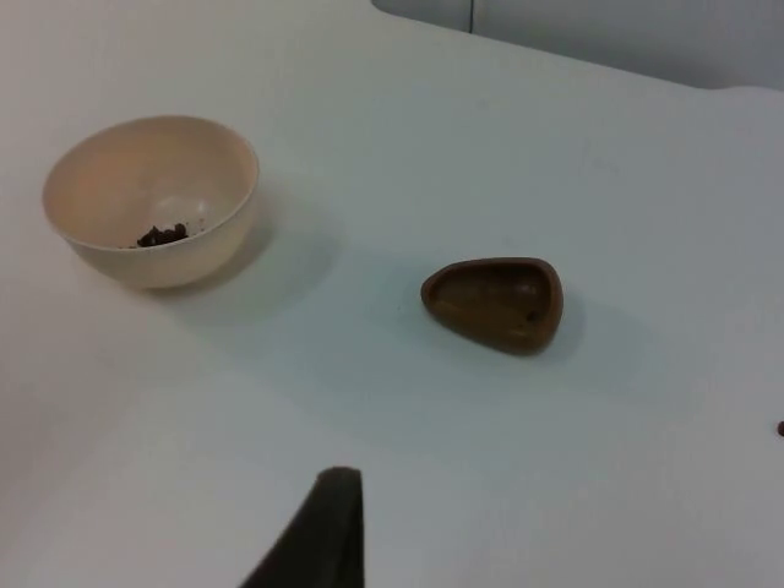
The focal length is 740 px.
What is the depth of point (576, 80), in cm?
70.6
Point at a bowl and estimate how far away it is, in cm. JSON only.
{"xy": [164, 172], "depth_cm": 57.7}
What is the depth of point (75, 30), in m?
0.783
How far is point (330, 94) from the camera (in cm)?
69.6
